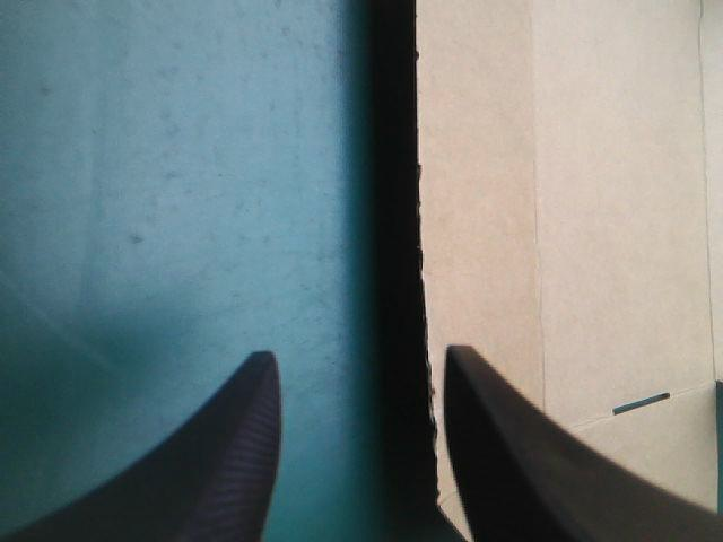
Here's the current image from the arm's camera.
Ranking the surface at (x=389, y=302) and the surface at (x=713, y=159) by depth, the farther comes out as the surface at (x=713, y=159).
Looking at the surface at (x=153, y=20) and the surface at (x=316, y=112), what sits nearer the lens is the surface at (x=153, y=20).
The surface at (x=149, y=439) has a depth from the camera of 17 centimetres.
